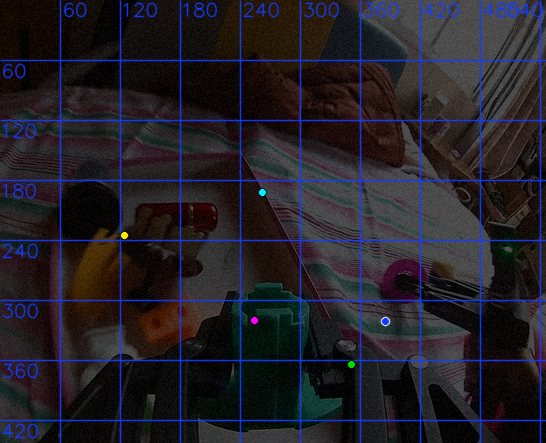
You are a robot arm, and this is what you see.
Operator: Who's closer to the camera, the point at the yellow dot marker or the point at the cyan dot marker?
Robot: I'd say the point at the yellow dot marker.
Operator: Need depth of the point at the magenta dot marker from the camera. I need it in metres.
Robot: About 0.077 meters from the camera.
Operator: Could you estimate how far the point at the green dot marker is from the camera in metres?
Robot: Maybe 0.064 meters.
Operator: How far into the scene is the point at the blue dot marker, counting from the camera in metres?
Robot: It's about 0.232 meters away.
